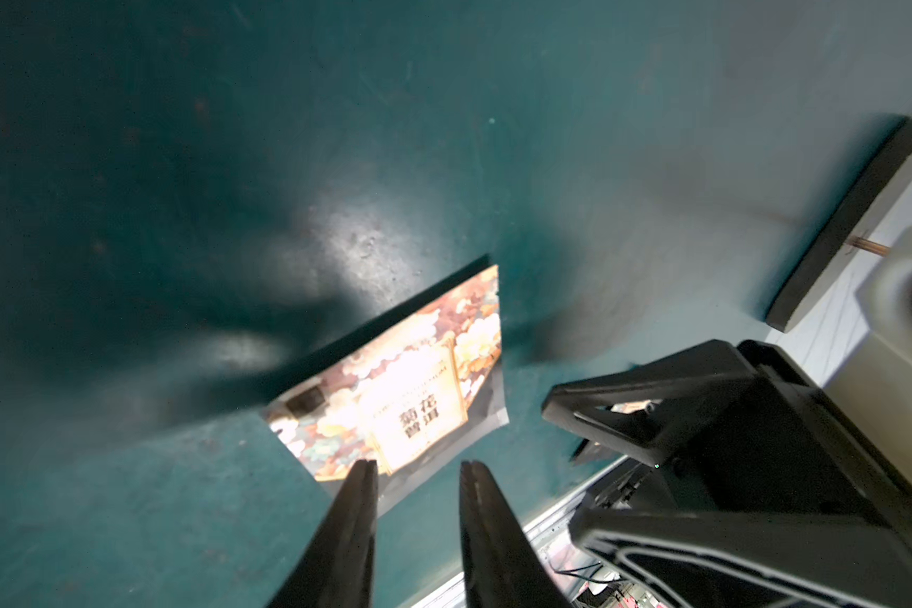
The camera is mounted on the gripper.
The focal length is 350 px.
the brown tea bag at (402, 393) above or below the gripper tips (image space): Above.
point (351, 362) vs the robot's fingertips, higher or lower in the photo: Higher.
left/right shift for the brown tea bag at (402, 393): Left by 0.3 in.
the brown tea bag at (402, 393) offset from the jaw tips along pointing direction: 1.3 in.
